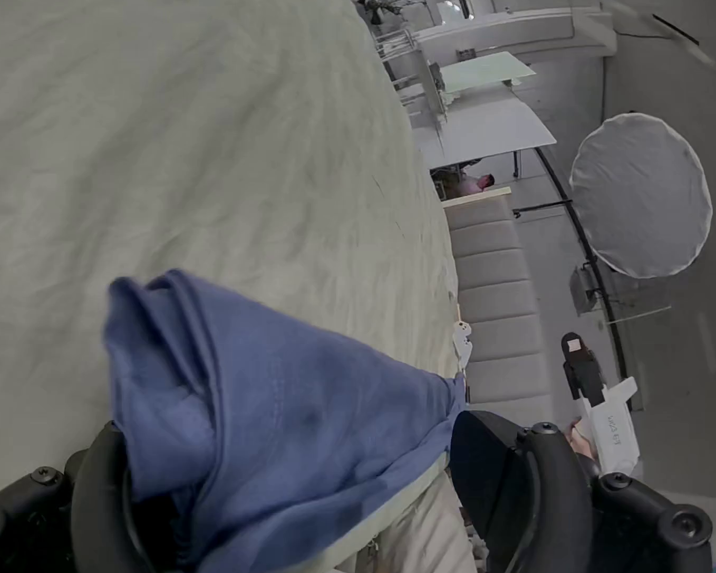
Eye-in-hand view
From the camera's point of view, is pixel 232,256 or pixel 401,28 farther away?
Pixel 401,28.
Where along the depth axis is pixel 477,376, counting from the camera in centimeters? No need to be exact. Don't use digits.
One hundred eight centimetres.
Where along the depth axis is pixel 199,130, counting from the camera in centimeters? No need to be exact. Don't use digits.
Eleven centimetres.
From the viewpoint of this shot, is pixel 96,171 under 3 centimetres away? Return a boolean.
False
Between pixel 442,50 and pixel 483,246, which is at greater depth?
Pixel 442,50.
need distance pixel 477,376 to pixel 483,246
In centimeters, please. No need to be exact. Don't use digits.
Fifty-nine centimetres.
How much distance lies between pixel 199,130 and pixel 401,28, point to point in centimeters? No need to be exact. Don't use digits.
Seven hundred forty-two centimetres.
